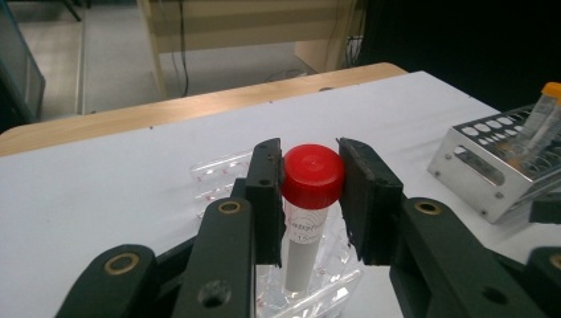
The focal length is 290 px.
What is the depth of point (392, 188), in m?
0.08
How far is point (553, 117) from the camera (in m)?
0.32
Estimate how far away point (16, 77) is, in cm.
126.9
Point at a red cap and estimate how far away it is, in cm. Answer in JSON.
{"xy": [314, 168], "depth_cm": 10.1}
